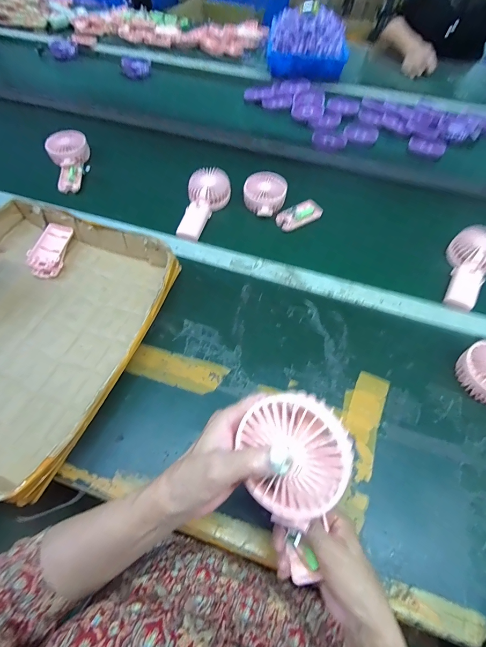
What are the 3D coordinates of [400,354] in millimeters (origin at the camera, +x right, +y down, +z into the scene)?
(251, 50, 512)

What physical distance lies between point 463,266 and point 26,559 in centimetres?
74.2

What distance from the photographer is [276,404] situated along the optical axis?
24.3 centimetres

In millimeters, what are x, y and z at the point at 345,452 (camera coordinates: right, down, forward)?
(70, 89, 221)

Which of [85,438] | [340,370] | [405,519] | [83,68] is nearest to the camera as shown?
[405,519]

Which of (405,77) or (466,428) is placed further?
(405,77)

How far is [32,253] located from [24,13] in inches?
61.72

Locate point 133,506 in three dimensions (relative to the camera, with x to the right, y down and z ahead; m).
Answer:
(-0.090, 0.151, 0.264)

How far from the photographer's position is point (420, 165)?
83.7cm

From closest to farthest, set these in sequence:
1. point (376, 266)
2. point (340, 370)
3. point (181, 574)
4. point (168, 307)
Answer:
point (181, 574) < point (340, 370) < point (168, 307) < point (376, 266)

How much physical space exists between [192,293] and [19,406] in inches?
11.93

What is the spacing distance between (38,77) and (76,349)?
1.268 m

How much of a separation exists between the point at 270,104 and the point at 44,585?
3.838 feet

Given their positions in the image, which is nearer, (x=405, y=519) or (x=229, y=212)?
(x=405, y=519)

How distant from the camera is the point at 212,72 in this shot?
1.075m

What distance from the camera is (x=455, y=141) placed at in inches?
35.14

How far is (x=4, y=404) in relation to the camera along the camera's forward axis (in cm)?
44.7

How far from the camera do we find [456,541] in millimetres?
377

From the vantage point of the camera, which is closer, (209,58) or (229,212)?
(229,212)

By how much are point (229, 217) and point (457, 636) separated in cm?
73.1

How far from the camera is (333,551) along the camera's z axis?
0.928 ft

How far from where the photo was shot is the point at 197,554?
0.381 m

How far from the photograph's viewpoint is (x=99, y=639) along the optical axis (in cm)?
22.3
